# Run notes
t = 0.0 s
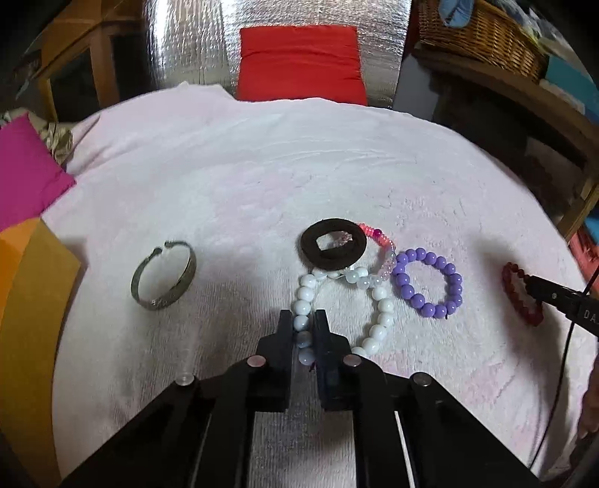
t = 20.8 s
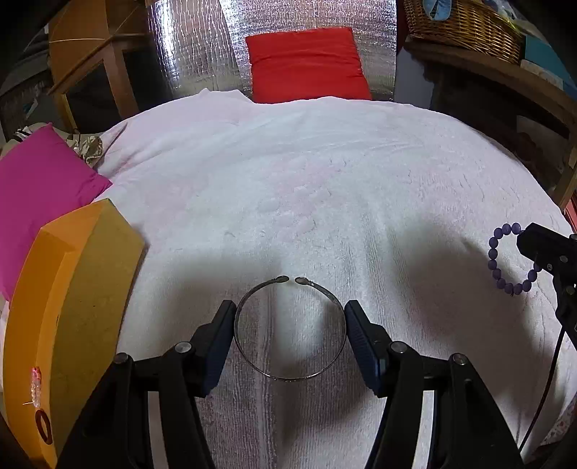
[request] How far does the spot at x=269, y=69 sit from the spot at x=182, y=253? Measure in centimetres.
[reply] It comes to 72.0 centimetres.
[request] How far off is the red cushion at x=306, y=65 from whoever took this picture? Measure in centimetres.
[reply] Roughly 55.3 centimetres.
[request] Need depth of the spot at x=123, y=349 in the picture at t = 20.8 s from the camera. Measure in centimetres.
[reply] 12.6 centimetres or so.
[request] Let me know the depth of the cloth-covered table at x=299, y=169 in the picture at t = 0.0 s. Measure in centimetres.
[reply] The depth is 22.7 centimetres.
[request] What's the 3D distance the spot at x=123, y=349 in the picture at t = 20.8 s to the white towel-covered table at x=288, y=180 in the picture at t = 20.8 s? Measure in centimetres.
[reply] Roughly 22.9 centimetres.
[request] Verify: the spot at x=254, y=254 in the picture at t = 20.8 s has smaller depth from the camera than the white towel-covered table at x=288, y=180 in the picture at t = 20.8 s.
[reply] yes
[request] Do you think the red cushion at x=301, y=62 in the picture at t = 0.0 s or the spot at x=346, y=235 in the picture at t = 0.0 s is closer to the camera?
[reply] The spot at x=346, y=235 in the picture at t = 0.0 s sits closer.
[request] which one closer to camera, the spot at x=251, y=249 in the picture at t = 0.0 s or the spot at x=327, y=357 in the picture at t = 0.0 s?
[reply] The spot at x=327, y=357 in the picture at t = 0.0 s is the nearer one.
